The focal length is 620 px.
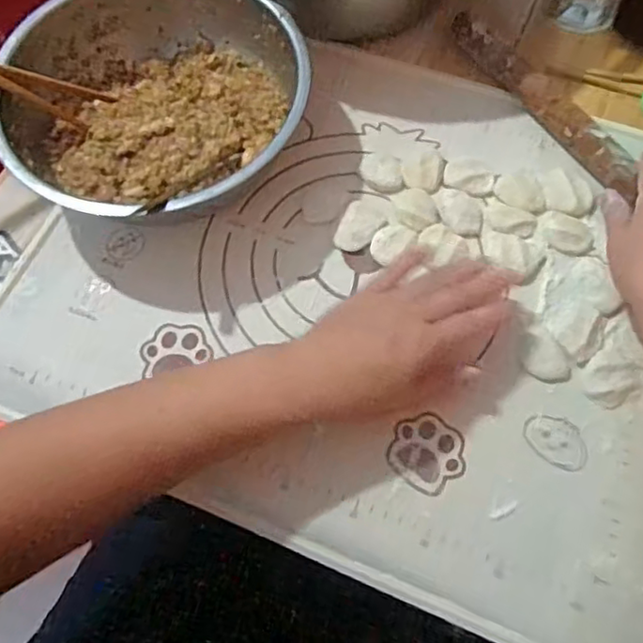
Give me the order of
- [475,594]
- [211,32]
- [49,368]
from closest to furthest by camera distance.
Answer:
[475,594] < [49,368] < [211,32]

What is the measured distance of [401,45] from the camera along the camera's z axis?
1.822 ft

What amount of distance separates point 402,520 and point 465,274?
16.3cm

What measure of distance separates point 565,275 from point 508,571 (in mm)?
207

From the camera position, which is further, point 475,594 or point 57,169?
point 57,169

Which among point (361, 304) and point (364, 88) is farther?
point (364, 88)

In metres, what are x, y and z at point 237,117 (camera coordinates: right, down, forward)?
(-0.070, -0.169, 0.500)

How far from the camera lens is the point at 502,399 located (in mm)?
437

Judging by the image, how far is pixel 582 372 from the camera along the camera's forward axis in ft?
1.444

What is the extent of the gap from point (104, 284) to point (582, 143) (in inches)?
15.36

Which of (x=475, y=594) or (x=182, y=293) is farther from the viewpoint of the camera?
(x=182, y=293)

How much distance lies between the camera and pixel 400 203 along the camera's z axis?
486 mm

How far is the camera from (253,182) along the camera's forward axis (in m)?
0.499

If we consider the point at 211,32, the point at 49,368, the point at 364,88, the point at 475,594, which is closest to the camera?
the point at 475,594

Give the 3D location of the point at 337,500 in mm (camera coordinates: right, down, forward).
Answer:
(11, 112, 421)

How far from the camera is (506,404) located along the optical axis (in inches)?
17.18

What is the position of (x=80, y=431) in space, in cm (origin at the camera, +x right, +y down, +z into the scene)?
(-12.3, 5.4, 33.5)

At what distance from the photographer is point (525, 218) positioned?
0.473 m

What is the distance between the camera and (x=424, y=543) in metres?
0.410

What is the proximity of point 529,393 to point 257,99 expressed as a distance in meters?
0.310

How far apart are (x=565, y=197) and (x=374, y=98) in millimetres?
254

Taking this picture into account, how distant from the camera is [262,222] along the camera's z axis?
49.0 cm

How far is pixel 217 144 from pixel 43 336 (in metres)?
0.192
